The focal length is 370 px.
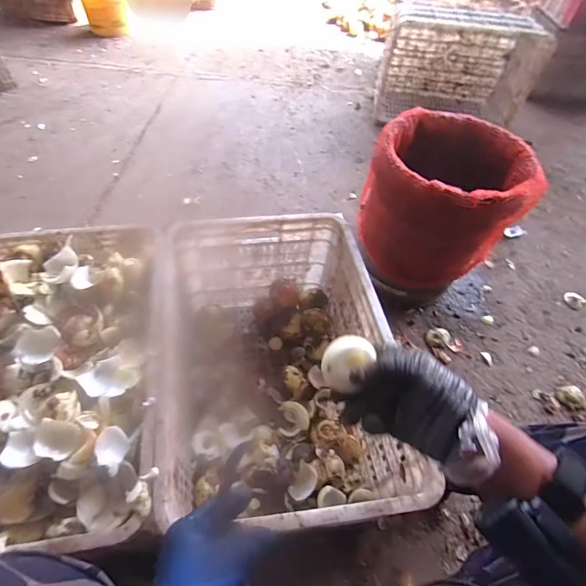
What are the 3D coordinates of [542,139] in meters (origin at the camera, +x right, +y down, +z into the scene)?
(0.945, -0.584, 1.502)

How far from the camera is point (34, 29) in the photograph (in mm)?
1999

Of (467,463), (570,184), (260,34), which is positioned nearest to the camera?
(467,463)

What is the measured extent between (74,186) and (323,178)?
2.776 feet

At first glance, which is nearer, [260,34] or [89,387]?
[89,387]

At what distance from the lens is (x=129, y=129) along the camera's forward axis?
1.421 m

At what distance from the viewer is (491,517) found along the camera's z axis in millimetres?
289

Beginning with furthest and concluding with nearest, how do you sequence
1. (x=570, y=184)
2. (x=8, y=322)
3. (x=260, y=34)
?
1. (x=260, y=34)
2. (x=570, y=184)
3. (x=8, y=322)

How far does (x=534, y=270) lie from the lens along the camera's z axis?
3.559 feet

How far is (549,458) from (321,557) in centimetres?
47.3

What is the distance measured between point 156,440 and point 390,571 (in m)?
0.485

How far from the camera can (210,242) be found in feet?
2.421

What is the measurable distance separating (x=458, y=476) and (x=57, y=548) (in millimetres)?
422

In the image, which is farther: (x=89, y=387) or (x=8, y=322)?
(x=8, y=322)

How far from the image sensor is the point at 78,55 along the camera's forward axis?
180.5 centimetres

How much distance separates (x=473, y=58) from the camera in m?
1.522

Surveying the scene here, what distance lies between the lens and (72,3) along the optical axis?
1978mm

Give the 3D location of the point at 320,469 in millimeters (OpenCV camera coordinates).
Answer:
(46, 321, 668)

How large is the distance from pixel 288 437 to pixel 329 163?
99.6 cm

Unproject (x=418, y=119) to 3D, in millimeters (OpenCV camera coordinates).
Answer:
(272, -381, 845)

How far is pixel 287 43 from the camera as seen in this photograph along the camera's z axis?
6.693ft

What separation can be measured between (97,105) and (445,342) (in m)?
1.631
